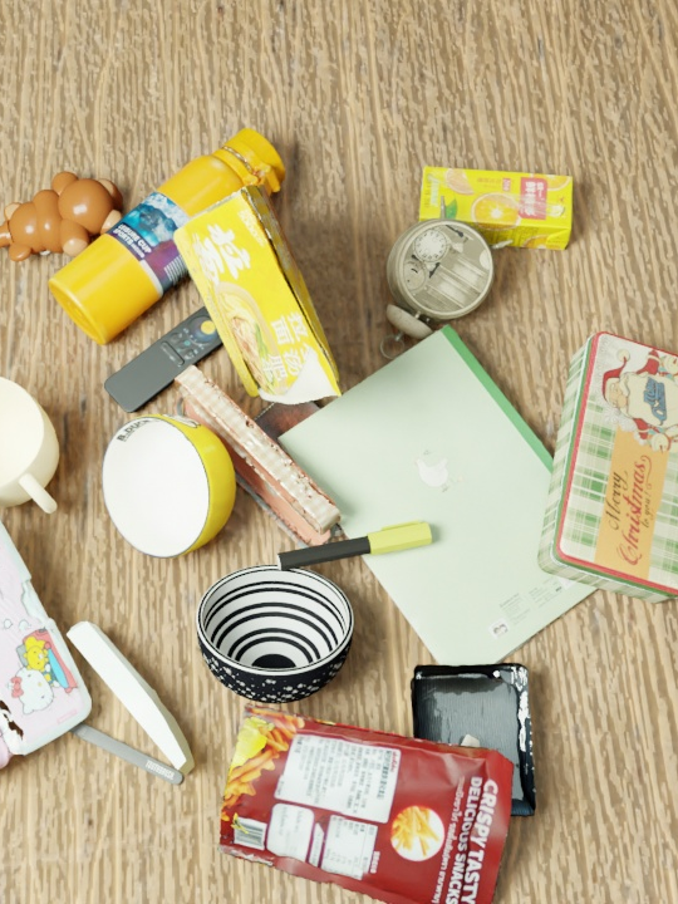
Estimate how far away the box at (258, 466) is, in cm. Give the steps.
Edge pixels: (178, 375), (330, 536)
Real size ≈ 18.4 cm
Size in pixels = sqrt((330 - 178)^2 + (536 - 375)^2) = 221 px
Focal length ≈ 1150 px
Depth = focal length * real size / size in pixels = 1150 * 18.4 / 221 = 95.7 cm
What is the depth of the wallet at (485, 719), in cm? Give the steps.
Edge pixels: (511, 664), (512, 815)
Real size ≈ 11.6 cm
Size in pixels = sqrt((512 - 511)^2 + (815 - 664)^2) = 151 px
Depth = focal length * real size / size in pixels = 1150 * 11.6 / 151 = 88.3 cm
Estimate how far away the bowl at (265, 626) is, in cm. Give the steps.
Edge pixels: (196, 634), (353, 634)
Real size ≈ 12.2 cm
Size in pixels = 353 - 196 = 157 px
Depth = focal length * real size / size in pixels = 1150 * 12.2 / 157 = 89.4 cm
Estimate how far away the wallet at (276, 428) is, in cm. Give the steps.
Edge pixels: (265, 406), (342, 533)
Real size ≈ 12.6 cm
Size in pixels = sqrt((342 - 265)^2 + (533 - 406)^2) = 149 px
Depth = focal length * real size / size in pixels = 1150 * 12.6 / 149 = 97.2 cm
